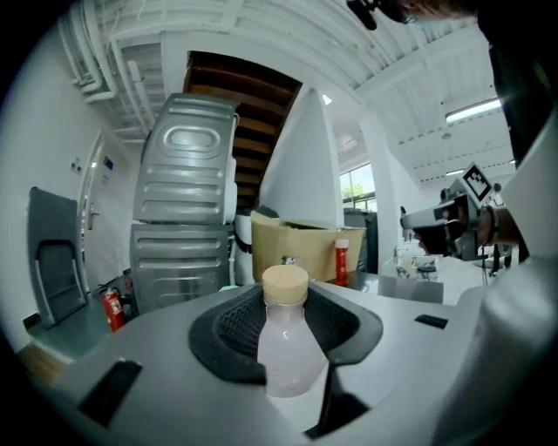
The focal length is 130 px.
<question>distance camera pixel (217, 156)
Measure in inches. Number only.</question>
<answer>25.7</answer>
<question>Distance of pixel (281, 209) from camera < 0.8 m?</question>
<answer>Nope.</answer>
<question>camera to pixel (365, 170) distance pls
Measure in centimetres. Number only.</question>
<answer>331.6</answer>
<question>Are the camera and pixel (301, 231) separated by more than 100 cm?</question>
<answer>Nope.</answer>
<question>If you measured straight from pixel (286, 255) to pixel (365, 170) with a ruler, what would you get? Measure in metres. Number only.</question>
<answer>4.049</answer>
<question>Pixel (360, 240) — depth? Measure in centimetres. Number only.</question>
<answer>72.9</answer>
